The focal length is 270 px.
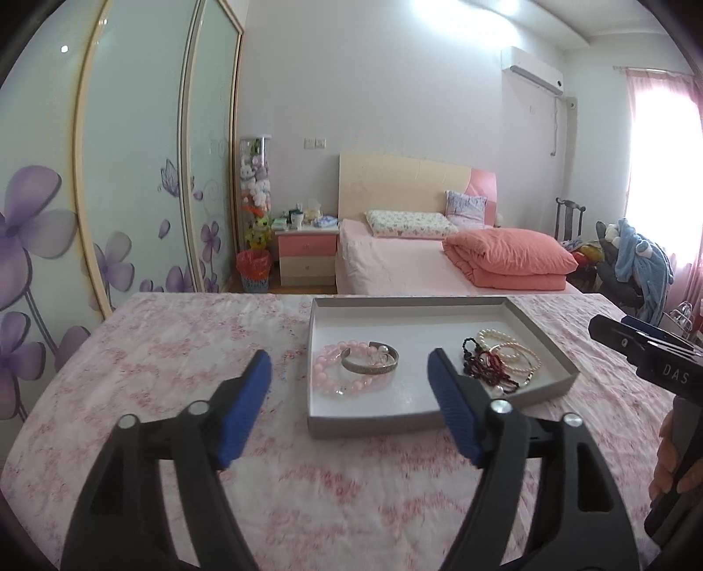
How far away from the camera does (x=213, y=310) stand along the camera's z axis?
1.306 ft

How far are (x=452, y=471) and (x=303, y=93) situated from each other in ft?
7.804

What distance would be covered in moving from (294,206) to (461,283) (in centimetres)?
151.0

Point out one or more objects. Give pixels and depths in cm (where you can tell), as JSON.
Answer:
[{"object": "shallow grey tray", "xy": [387, 425], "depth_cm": 21.0}, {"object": "pink flowered cloth", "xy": [167, 352], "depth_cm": 29.5}, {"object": "silver bangle", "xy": [371, 368]}, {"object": "bed", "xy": [396, 264], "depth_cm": 142.3}, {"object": "red bin", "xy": [253, 270], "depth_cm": 186.4}, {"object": "nightstand", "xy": [306, 251], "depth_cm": 197.2}]

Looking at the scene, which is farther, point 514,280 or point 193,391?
point 514,280

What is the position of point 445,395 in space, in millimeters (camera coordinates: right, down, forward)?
(36, 41, 92)

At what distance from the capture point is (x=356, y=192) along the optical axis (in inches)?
82.70

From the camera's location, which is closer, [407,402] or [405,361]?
[407,402]

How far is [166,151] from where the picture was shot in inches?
38.14

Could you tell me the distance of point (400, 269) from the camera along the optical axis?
1359 millimetres

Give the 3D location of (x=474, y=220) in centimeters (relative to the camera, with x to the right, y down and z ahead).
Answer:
(107.9, -57.4, 212.2)

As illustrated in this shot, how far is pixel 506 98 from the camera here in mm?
1845

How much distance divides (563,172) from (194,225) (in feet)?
11.952

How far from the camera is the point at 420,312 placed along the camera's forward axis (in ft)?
1.323

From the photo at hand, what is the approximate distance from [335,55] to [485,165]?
167.8 centimetres

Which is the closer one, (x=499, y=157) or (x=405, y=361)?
(x=405, y=361)

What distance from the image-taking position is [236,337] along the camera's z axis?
1.121ft

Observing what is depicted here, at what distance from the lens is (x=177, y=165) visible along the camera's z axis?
43.16 inches
